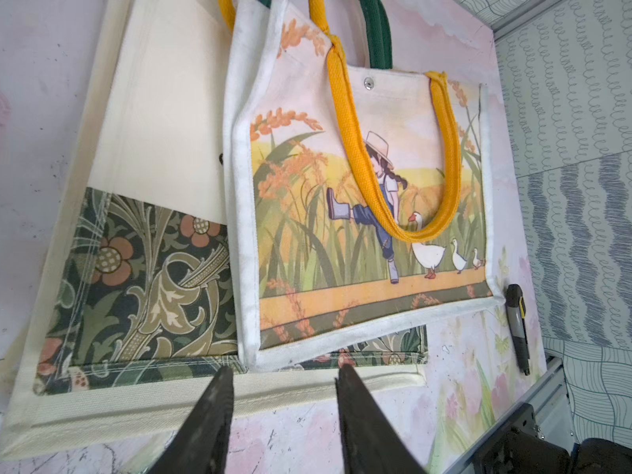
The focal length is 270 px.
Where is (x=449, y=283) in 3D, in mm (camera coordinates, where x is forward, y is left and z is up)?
(314, -144, -48)

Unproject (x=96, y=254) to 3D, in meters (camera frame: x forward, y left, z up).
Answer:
(0.134, 0.121, -0.009)

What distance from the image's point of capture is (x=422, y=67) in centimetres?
44.3

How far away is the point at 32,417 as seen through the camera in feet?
0.458

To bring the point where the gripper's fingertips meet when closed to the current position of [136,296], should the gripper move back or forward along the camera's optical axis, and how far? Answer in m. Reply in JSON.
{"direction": "forward", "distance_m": 0.053}

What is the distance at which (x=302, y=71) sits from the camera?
21.6 centimetres

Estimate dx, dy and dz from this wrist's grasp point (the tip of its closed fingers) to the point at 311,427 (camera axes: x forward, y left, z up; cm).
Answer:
(16.0, -0.5, -11.9)

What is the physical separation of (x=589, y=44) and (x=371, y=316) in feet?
2.432

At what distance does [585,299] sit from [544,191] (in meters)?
0.226

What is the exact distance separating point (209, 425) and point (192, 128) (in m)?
0.176

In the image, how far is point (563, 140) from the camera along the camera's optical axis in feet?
2.082

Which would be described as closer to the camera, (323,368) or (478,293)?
(323,368)

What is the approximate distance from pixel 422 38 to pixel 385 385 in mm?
489

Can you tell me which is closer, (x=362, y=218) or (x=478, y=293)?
(x=362, y=218)

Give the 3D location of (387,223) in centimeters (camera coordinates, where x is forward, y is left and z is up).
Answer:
(25.9, -6.5, 1.2)

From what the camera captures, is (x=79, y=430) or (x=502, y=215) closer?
(x=79, y=430)

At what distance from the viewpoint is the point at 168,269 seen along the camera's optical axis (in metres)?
0.163

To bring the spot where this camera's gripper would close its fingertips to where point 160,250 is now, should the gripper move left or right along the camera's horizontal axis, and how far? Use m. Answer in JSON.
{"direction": "left", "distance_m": 0.088}

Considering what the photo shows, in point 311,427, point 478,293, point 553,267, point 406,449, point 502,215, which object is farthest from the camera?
point 553,267

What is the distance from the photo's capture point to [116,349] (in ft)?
0.465

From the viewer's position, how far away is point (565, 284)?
65.1 centimetres

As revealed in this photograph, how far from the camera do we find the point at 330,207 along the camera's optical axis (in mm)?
231

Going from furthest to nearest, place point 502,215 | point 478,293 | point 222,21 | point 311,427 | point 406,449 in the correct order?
point 502,215 > point 478,293 > point 311,427 > point 222,21 > point 406,449

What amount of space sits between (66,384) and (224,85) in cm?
19.6

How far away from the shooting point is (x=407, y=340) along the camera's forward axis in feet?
0.995

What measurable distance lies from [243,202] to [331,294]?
101mm

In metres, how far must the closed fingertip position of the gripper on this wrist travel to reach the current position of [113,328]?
0.113
